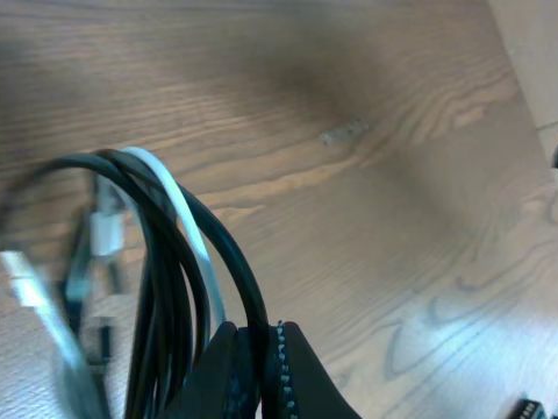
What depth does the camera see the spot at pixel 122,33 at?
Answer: 30.4 cm
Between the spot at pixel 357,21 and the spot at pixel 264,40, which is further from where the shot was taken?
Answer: the spot at pixel 357,21
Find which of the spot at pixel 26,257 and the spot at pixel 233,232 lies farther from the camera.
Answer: the spot at pixel 233,232
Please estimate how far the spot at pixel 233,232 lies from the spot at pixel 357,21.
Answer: 33.3 cm
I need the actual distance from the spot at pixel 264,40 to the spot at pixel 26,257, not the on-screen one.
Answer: 29.8 cm
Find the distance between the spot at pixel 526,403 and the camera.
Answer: 54.3 cm
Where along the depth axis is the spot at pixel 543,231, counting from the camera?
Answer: 67.6 cm
